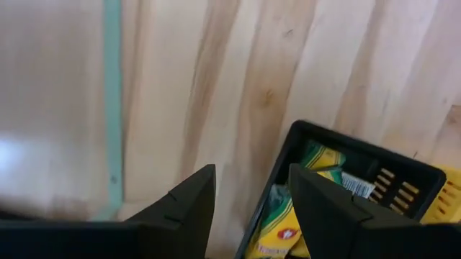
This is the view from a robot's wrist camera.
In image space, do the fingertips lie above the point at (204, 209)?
Yes.
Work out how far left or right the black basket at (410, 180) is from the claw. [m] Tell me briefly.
Roughly 0.122 m right for the black basket at (410, 180).
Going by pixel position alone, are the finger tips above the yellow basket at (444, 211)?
Yes.
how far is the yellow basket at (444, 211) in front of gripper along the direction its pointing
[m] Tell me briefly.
Looks like 0.043 m.
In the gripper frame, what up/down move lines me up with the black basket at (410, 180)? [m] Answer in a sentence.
In the gripper's frame, the vertical correction needed to align with the black basket at (410, 180) is 0.037 m down.
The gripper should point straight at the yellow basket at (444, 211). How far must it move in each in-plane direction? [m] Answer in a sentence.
Translate 0.145 m right and 0.057 m down.
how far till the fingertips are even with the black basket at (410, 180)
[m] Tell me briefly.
Around 0.053 m forward.
